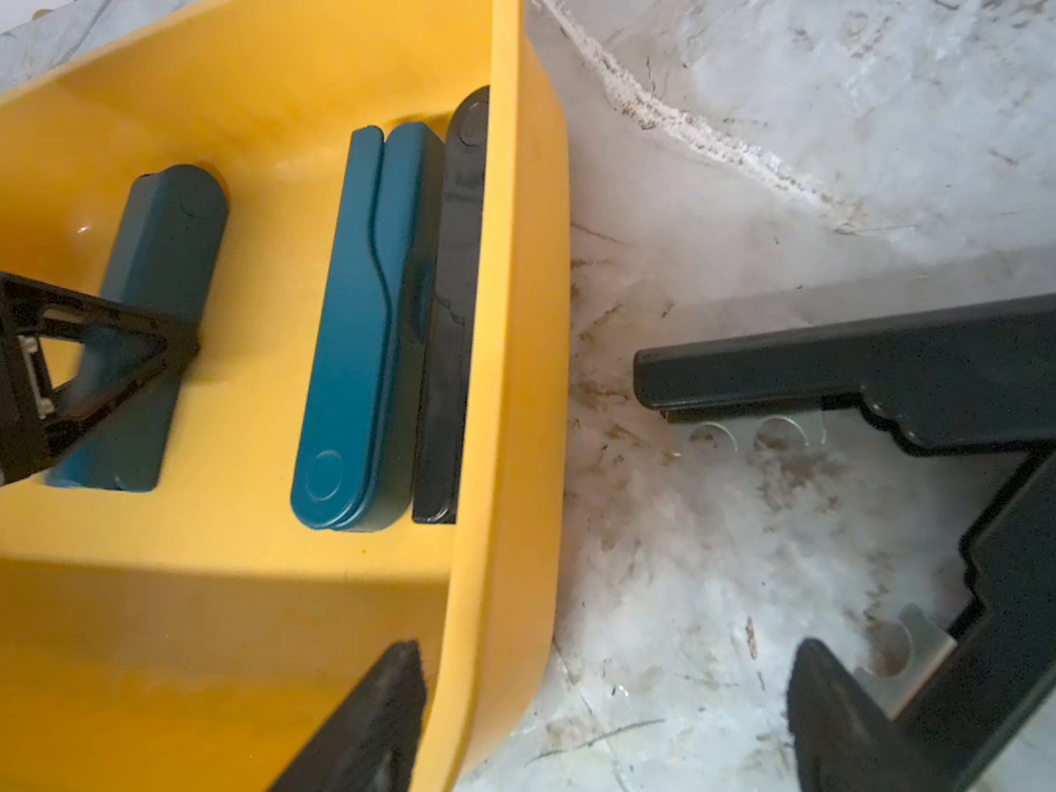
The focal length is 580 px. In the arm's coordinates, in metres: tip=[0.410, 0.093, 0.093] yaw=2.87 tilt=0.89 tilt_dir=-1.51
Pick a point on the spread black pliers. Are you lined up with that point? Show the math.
Spread black pliers: pixel (1046, 384)
Going straight down, the gripper lands at: (712, 637)
Error right in the picture ≈ 0.081 m
Error up in the picture ≈ 0.051 m
Picture right, in the arm's axes = (cos(yaw), sin(yaw)) = (cos(2.87), sin(2.87)) = (-0.963, 0.268)
Picture up, in the arm's axes = (-sin(yaw), cos(yaw)) = (-0.268, -0.963)
Move = error right × picture right + error up × picture up = 0.081 × (-0.963, 0.268) + 0.051 × (-0.268, -0.963) = (-0.092, -0.027) m
Target = tip + move = (0.410, 0.093) + (-0.092, -0.027) = (0.318, 0.066) m
Length of the move = √((-0.092)² + (-0.027)²) = 0.096 m
Lined up (within 0.02 m)? 0.096 ≥ 0.02, so no
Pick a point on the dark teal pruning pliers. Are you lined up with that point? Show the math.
Dark teal pruning pliers: pixel (166, 231)
Going straight down, the gripper lands at: (712, 637)
Error right in the picture ≈ -0.228 m
Error up in the picture ≈ 0.146 m
Picture right, in the arm's axes = (cos(yaw), sin(yaw)) = (cos(2.87), sin(2.87)) = (-0.963, 0.268)
Picture up, in the arm's axes = (-sin(yaw), cos(yaw)) = (-0.268, -0.963)
Move = error right × picture right + error up × picture up = -0.228 × (-0.963, 0.268) + 0.146 × (-0.268, -0.963) = (0.180, -0.202) m
Target = tip + move = (0.410, 0.093) + (0.180, -0.202) = (0.590, -0.109) m
Length of the move = √(0.180² + (-0.202)²) = 0.271 m
Lined up (within 0.02 m)? 0.271 ≥ 0.02, so no
